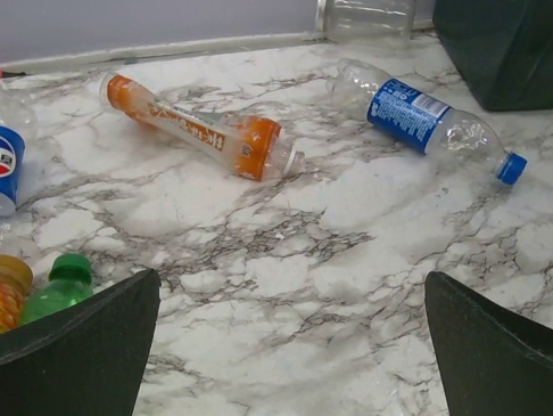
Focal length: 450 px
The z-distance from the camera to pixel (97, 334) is 10.9 cm.
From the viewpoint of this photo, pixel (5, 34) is 58.6 cm away.
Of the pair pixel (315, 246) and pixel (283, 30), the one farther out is pixel (283, 30).
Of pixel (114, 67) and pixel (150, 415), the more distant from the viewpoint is pixel (114, 67).
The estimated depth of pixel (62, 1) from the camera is 56.8 cm.
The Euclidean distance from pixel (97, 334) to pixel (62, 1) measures 58.0 cm.
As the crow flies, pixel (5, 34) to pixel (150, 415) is 50.9 cm.
